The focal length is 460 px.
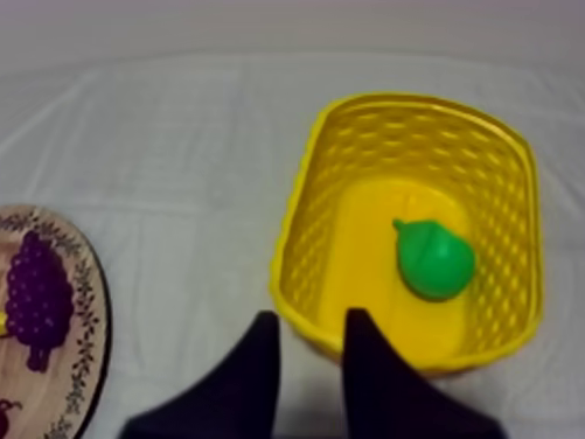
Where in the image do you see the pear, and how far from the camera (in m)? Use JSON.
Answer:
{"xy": [434, 259], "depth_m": 0.325}

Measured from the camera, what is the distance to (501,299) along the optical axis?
0.32 metres

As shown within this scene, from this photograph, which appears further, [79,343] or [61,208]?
[61,208]

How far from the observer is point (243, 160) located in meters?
0.46

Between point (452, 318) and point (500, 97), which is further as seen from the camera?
point (500, 97)

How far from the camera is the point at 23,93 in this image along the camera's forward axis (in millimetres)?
549

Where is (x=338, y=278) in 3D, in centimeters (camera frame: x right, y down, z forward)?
(3.9, 5.0, 38.6)

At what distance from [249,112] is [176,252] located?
0.18 metres

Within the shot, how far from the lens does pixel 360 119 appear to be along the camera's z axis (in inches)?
14.44

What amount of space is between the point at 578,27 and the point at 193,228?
1.675 ft

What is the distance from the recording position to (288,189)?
0.44m

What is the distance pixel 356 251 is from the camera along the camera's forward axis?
398mm

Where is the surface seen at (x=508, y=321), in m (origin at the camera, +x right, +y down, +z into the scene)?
(0.153, 0.073, 0.292)

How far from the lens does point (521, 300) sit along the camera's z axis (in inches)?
11.20

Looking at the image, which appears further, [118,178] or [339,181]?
[118,178]

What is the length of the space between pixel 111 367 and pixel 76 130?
0.29 meters

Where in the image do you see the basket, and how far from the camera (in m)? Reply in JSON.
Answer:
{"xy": [298, 222], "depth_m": 0.318}

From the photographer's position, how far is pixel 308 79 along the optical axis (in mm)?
511

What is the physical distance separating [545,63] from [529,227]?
1.068 ft
